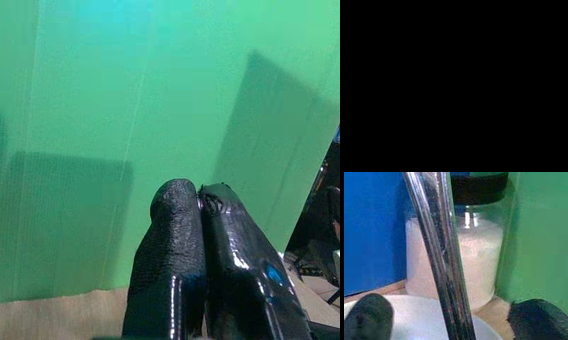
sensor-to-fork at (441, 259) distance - 3.1 inches
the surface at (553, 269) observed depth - 11.1 inches
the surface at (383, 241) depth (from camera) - 13.5 inches
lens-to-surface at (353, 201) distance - 11.8 inches
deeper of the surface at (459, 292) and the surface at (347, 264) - the surface at (347, 264)
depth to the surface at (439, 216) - 3.1 inches
